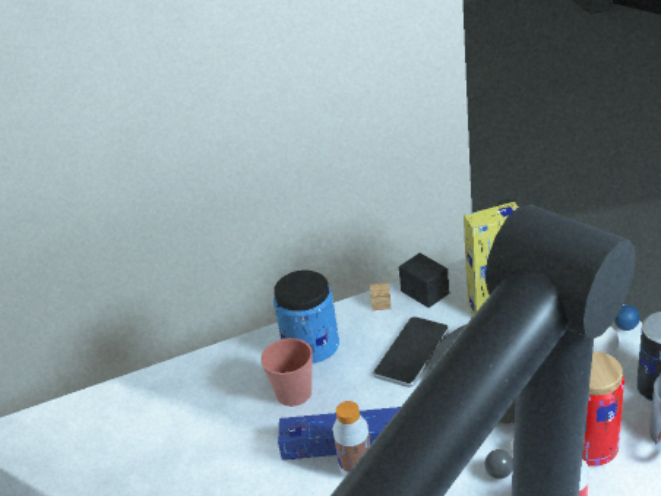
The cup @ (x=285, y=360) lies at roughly 157 cm from the camera.
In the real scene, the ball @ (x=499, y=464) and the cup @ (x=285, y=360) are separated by 37 cm, point to point.
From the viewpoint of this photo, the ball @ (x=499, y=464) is 137 cm away.
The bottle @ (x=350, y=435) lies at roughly 138 cm from the camera.
